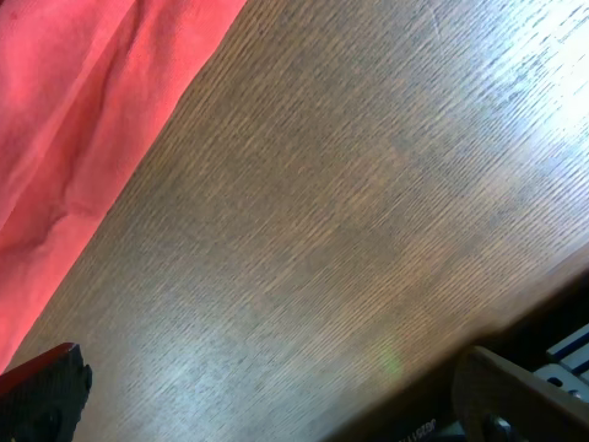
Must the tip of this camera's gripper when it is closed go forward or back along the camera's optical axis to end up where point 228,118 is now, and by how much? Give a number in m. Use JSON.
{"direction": "forward", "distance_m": 0.080}

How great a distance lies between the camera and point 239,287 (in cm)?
22.1

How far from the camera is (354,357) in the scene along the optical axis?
0.253 meters

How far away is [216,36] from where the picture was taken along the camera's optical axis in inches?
5.80

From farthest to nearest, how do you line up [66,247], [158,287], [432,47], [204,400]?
[204,400]
[158,287]
[66,247]
[432,47]

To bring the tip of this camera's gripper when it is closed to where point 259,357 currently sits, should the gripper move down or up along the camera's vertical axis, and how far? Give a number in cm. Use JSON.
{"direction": "down", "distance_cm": 5.1}

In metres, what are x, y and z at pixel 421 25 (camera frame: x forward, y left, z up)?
(0.161, -0.051, 0.078)

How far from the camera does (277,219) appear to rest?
201 millimetres

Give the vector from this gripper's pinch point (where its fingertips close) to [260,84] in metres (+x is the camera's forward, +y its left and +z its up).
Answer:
(0.073, 0.008, 0.093)

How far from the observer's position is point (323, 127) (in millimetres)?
179

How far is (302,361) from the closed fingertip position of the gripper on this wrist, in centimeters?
16.7

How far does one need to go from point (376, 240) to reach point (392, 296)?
40 millimetres

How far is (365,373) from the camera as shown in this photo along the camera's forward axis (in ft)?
0.855

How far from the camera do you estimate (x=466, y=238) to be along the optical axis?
0.699 ft

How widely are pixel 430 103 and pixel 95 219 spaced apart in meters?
0.161

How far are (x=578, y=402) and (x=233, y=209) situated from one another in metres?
0.154

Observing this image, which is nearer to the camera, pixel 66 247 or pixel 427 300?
pixel 66 247

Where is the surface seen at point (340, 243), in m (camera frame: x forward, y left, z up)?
(0.210, -0.024, -0.012)

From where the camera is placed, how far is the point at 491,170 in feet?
0.639

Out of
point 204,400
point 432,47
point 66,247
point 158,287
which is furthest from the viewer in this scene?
point 204,400

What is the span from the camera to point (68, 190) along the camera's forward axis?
17.5 cm

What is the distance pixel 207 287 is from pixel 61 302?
8.6cm

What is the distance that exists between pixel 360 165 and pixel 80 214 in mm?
133

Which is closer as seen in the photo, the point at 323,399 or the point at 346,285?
the point at 346,285

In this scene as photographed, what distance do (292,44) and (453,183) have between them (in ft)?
0.330

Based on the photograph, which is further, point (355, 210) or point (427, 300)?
point (427, 300)

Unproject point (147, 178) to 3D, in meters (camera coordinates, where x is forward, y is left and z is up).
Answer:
(0.186, 0.070, 0.020)
